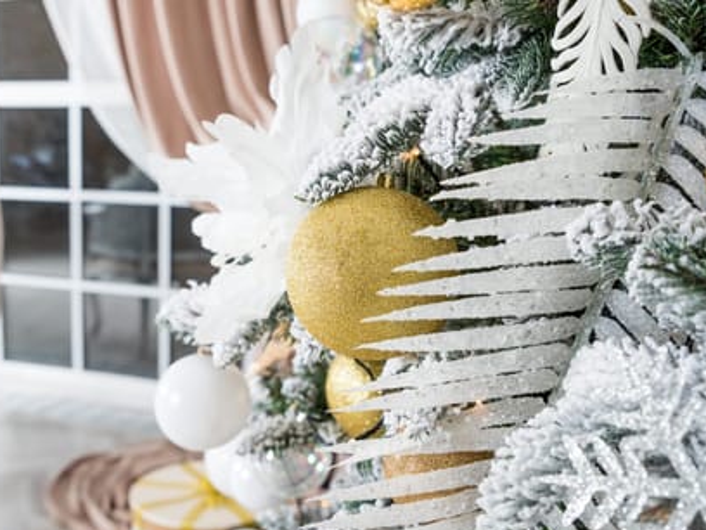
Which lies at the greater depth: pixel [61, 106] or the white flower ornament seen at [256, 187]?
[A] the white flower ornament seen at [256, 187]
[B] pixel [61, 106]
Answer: [B] pixel [61, 106]
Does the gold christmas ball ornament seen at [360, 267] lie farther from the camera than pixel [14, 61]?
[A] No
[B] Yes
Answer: [A] No
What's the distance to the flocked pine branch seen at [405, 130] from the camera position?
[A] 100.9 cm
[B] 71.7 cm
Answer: [A] 100.9 cm
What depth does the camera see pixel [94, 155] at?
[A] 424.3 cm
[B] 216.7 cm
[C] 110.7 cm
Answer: [A] 424.3 cm
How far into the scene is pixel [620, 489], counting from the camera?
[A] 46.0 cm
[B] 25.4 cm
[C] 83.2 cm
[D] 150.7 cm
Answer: [C] 83.2 cm
